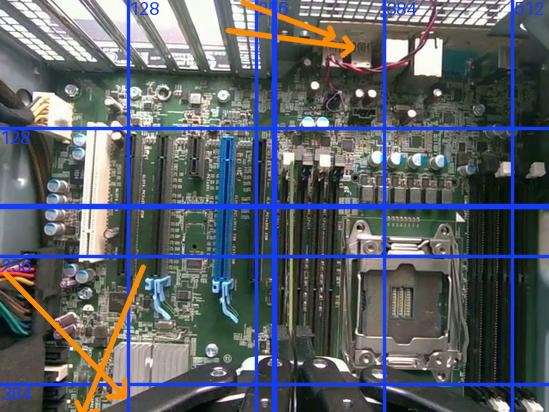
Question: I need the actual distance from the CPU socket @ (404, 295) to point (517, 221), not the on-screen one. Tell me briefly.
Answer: It's about 3.6 inches.

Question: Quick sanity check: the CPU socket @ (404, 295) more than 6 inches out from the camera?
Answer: Yes.

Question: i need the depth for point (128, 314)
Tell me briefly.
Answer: It's about 8.6 inches away.

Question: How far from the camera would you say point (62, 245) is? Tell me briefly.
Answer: 8.5 inches, roughly.

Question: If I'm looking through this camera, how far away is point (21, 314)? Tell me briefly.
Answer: I'd say 7.4 inches.

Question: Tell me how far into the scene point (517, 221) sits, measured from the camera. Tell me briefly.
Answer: Estimated at 8.7 inches.

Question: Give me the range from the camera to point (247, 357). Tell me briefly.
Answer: Estimated at 8.6 inches.

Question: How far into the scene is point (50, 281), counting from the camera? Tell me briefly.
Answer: I'd estimate 8.0 inches.

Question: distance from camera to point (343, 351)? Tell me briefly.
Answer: I'd say 8.5 inches.

